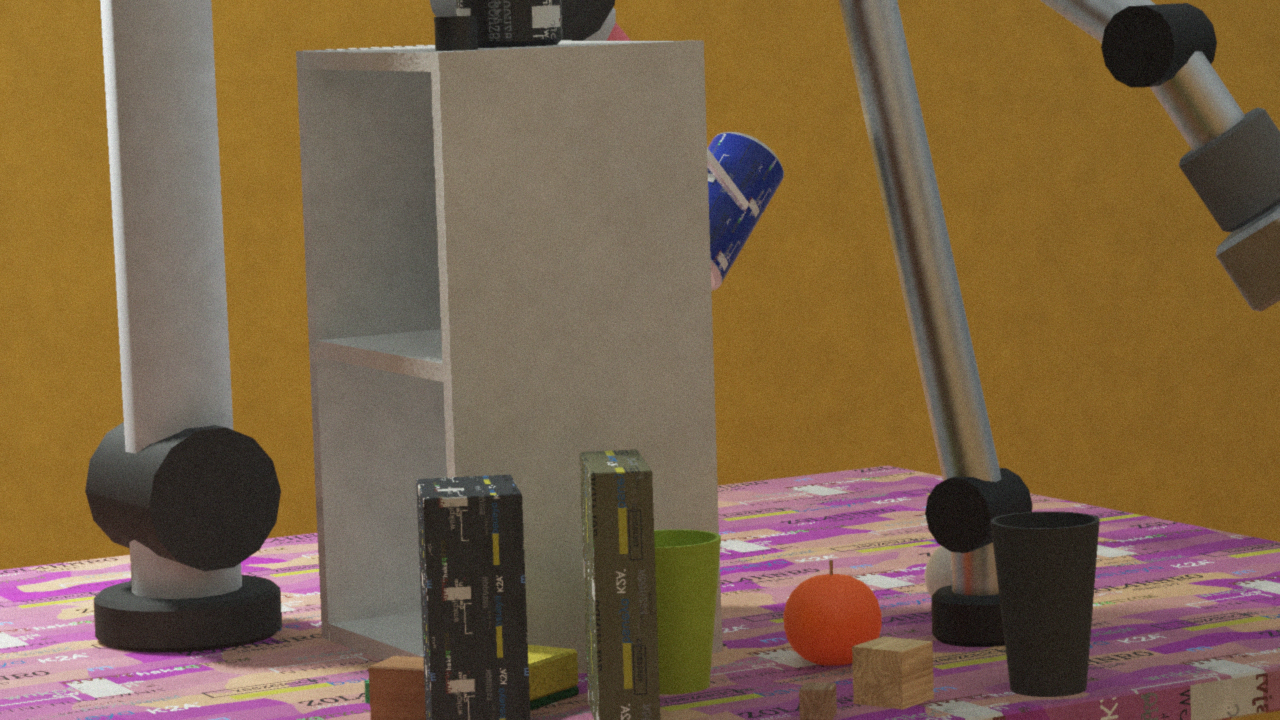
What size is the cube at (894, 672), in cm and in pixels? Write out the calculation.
Physical span ~ 5.2 cm
Opposite edges: (853, 672), (932, 672)
Span in pixels = 932 - 853 = 79 px
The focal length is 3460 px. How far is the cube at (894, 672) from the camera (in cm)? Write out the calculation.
Depth = focal length * physical span / span in pixels = 3460 * 5.2 / 79 = 227.7 cm
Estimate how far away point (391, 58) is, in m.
2.374
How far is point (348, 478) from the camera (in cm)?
254.6
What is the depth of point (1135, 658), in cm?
238.6
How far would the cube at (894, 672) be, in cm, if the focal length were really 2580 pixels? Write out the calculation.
Depth = focal length * physical span / span in pixels = 2580 * 5.2 / 79 = 169.8 cm
